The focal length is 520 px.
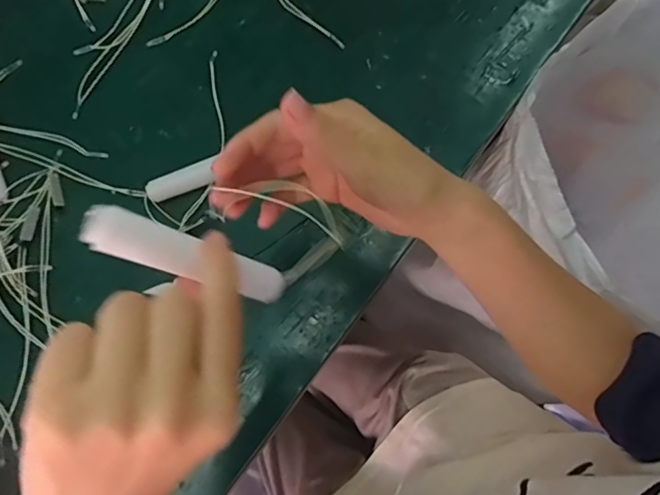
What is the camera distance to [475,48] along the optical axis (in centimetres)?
47.1

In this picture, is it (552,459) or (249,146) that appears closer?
(249,146)

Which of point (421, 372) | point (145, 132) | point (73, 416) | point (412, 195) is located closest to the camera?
point (73, 416)

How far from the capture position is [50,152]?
0.44 m

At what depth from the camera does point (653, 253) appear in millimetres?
597

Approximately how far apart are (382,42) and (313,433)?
1.486 ft

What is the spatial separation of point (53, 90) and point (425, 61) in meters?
0.34

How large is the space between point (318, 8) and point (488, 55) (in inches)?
6.40

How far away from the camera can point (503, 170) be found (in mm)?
489

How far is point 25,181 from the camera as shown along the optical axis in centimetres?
42.9

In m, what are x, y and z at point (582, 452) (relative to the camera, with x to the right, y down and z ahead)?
(0.220, 0.179, 0.453)

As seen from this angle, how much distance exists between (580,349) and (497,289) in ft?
0.26

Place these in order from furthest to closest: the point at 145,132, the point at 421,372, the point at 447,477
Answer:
the point at 421,372, the point at 447,477, the point at 145,132

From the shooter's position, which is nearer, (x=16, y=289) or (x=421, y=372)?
(x=16, y=289)

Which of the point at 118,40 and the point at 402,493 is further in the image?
the point at 402,493

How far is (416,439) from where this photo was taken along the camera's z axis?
57.4 centimetres

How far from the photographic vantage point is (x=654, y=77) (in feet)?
2.02

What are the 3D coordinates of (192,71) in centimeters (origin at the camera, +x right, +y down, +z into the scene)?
(-12.2, -15.7, 46.4)

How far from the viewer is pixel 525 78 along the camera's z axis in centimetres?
45.5

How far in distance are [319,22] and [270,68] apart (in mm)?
68

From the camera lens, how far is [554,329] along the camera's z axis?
13.50 inches

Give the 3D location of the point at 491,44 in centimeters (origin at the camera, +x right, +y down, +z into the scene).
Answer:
(14.7, -18.5, 47.2)

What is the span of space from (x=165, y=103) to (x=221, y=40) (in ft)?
0.26
